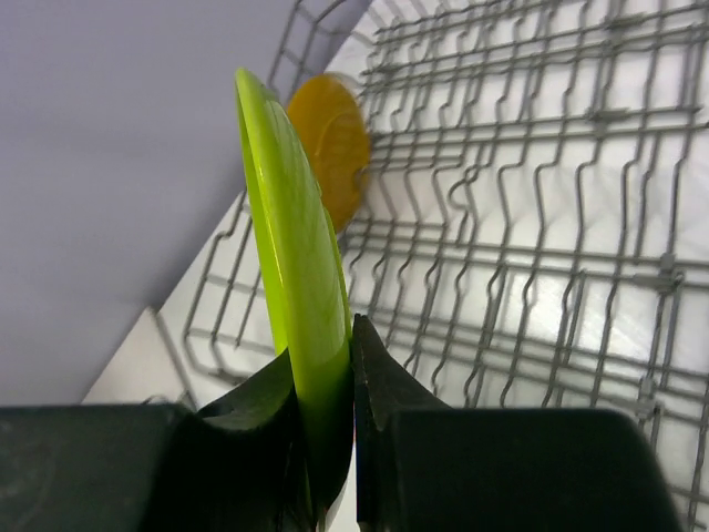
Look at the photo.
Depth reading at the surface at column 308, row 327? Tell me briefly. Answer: From the viewpoint of this photo, the surface at column 308, row 327 is 3.6 inches away.
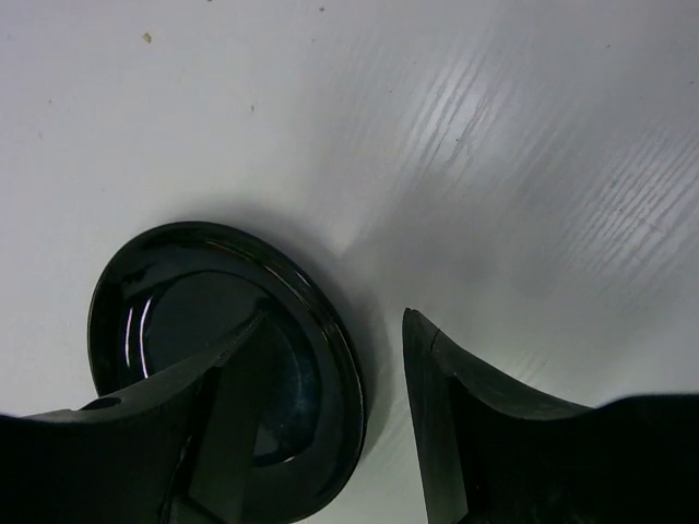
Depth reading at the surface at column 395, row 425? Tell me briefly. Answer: From the viewpoint of this photo, the surface at column 395, row 425 is 7.6 inches away.
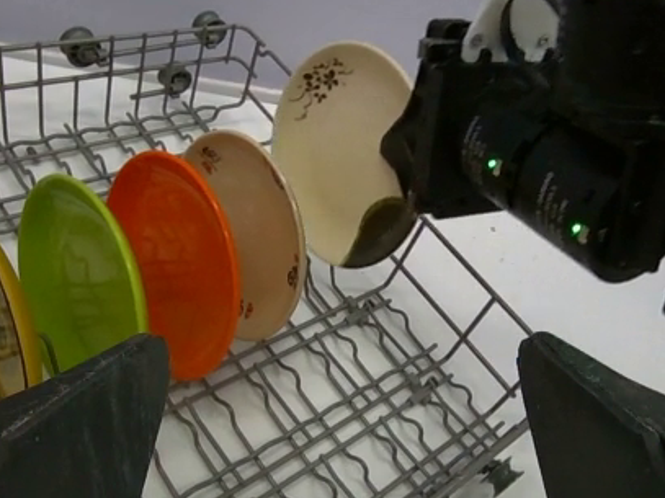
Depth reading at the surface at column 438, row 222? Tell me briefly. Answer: From the viewpoint of this photo, the surface at column 438, row 222 is 25.5 inches away.
